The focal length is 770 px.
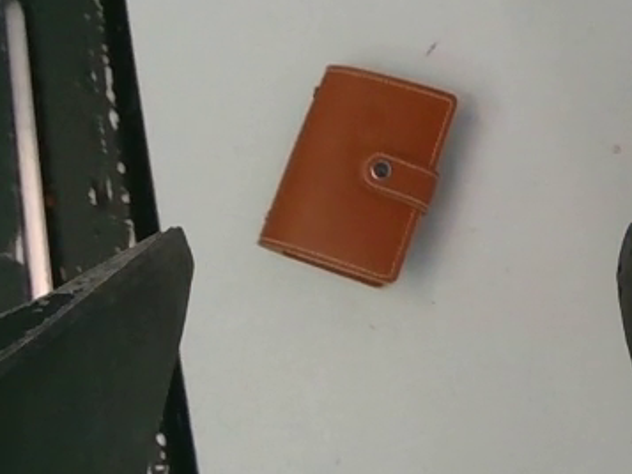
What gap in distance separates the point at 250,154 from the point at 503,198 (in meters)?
0.141

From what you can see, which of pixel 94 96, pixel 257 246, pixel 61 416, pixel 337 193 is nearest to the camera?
pixel 61 416

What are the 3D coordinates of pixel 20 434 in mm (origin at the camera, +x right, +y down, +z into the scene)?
(-32, 21, 91)

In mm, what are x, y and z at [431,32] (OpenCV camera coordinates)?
(65, -116, 420)

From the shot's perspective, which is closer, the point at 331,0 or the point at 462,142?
the point at 462,142

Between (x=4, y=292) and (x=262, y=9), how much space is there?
8.28 inches

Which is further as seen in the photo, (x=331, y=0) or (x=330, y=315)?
(x=331, y=0)

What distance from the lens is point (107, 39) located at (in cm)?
46.2

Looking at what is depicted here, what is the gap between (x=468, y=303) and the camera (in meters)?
0.385

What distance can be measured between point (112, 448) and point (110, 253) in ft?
1.057

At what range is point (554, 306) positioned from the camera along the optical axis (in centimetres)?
37.6

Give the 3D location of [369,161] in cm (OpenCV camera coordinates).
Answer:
(2.7, -3.8, 38.3)

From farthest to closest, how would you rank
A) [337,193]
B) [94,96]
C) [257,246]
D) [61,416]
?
[94,96] > [257,246] > [337,193] > [61,416]

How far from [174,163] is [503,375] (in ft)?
0.693

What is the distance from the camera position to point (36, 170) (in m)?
0.449

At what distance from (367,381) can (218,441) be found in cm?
7.9

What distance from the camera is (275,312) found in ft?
1.331

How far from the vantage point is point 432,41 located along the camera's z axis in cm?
41.9

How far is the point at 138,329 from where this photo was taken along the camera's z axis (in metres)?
0.126

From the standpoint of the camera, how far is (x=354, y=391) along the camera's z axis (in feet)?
1.275

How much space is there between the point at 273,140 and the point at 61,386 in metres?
0.334

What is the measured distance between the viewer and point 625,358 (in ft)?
1.192

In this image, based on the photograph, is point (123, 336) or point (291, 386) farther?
point (291, 386)
